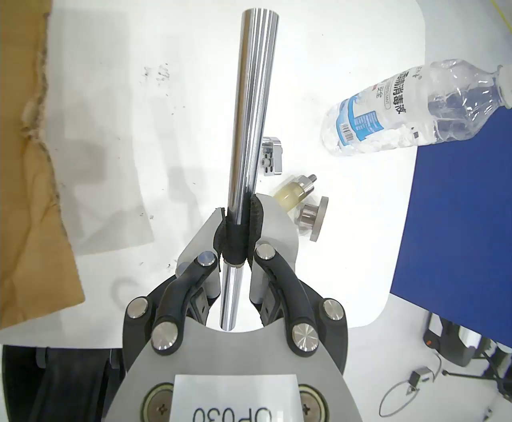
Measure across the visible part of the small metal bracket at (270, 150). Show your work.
Real size ~ 4.5 cm
Edges: (270, 175), (271, 137)
Size in pixels = sqrt((271 - 270)**2 + (175 - 137)**2) = 38 px
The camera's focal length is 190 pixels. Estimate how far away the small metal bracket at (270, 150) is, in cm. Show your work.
Distance from the camera = focal length * real size / size in pixels = 190 * 4.5 / 38 = 22.5 cm
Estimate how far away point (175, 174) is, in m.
0.202
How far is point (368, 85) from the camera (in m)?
0.272
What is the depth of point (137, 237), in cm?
19.8
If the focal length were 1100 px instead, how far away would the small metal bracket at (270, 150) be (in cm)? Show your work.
Distance from the camera = focal length * real size / size in pixels = 1100 * 4.5 / 38 = 130.3 cm
